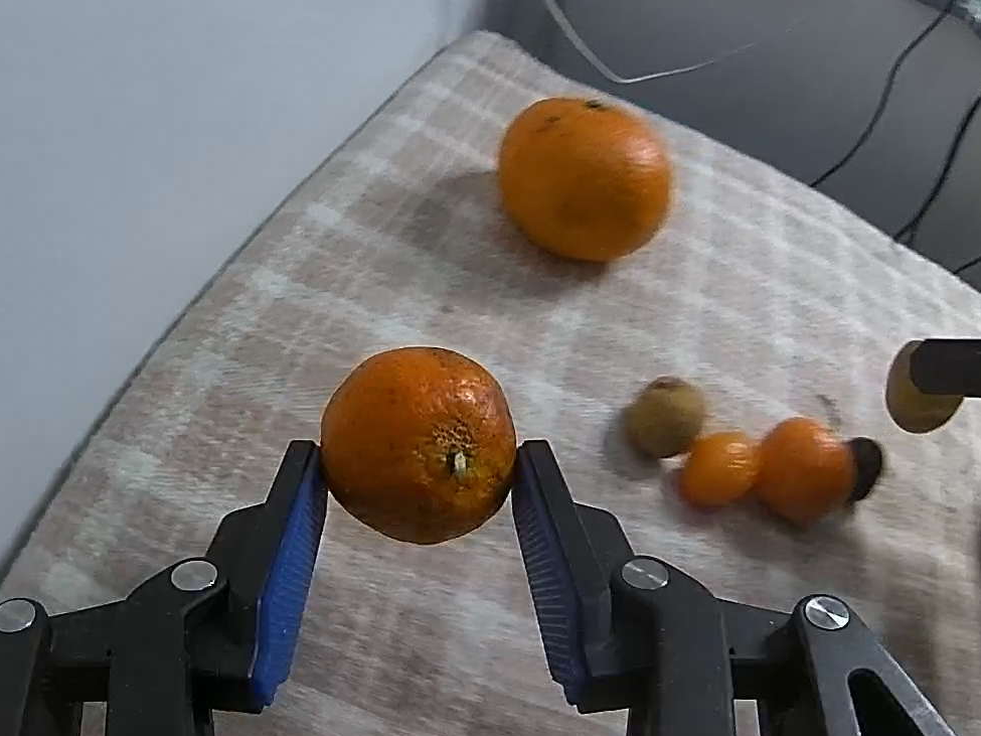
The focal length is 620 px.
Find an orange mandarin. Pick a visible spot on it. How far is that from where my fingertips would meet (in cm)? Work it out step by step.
Where the fingertips would meet: pixel (419, 460), depth ≈ 13.1 cm
Orange mandarin: pixel (420, 443), depth ≈ 10.3 cm
Forward = object depth - fingertip depth = 10.3 - 13.1 = -2.8 cm
Right of the fingertips ≈ 0.0 cm
Down from the fingertips ≈ -1.0 cm
Distance = sqrt(forward^2 + right^2 + down^2) = sqrt((-2.8)^2 + 0.0^2 + (-1.0)^2) = 3.0 cm
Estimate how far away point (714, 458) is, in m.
0.171
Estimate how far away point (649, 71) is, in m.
0.478
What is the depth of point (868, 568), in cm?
16.6
